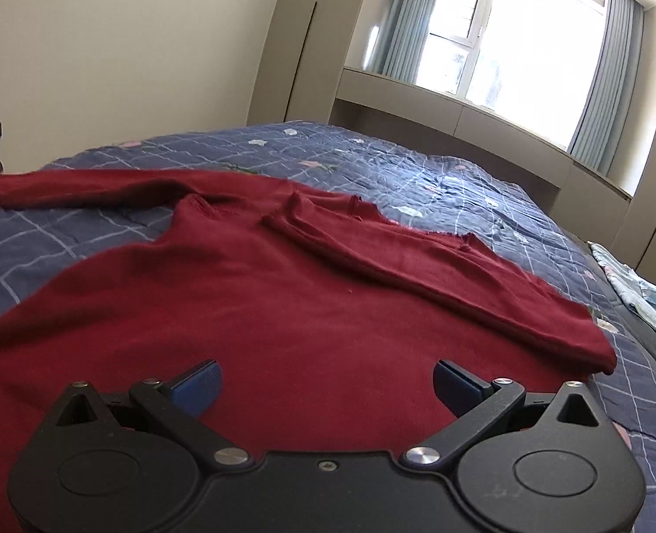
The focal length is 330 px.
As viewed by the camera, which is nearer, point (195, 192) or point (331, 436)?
point (331, 436)

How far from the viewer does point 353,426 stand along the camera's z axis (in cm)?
13.9

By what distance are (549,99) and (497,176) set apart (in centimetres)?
85.4

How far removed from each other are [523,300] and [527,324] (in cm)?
5.1

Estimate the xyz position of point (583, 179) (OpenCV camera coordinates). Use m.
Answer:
(1.404, -0.501, 1.359)

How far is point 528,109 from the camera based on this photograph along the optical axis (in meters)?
1.766

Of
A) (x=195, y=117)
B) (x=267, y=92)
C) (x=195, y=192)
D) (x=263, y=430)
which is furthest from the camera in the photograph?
(x=267, y=92)

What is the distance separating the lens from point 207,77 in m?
1.449

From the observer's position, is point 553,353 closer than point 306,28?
Yes

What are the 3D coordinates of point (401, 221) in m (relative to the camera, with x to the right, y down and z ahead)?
(0.104, -0.064, 0.455)

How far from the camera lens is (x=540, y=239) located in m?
0.618

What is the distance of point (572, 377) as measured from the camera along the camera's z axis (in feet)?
0.691

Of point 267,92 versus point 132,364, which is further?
point 267,92

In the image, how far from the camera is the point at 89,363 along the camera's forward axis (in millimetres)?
134

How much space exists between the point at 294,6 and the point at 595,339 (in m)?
2.163

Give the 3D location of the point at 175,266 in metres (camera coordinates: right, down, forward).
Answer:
(-0.111, -0.001, 0.222)

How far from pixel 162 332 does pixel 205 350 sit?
0.100ft

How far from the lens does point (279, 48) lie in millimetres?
1682

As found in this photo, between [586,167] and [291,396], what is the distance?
197.6cm

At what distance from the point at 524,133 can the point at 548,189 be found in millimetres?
362

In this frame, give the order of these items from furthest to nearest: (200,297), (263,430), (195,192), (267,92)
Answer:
(267,92), (195,192), (200,297), (263,430)

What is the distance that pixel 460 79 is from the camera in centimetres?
190.5

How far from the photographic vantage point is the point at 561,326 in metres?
0.257
